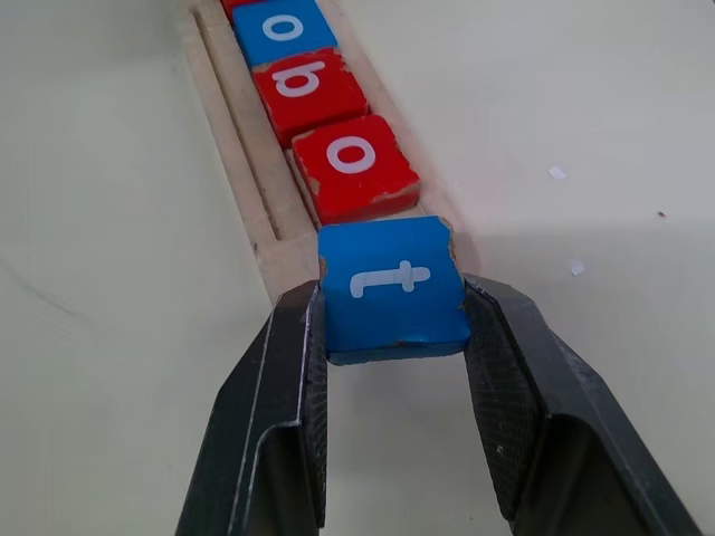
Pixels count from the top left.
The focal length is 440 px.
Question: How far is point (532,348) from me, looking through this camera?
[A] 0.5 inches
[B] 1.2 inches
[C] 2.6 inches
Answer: [C]

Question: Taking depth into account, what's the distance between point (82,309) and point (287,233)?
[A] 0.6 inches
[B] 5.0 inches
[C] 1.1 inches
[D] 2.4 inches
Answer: [D]

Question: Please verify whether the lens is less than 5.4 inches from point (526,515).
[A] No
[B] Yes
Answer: [B]

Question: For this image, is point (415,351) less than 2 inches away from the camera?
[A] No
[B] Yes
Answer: [A]

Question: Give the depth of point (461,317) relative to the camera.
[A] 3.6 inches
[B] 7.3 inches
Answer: [A]

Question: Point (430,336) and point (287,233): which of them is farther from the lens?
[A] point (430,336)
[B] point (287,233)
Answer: [B]

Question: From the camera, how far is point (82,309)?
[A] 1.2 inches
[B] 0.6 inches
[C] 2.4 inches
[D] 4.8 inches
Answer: [D]

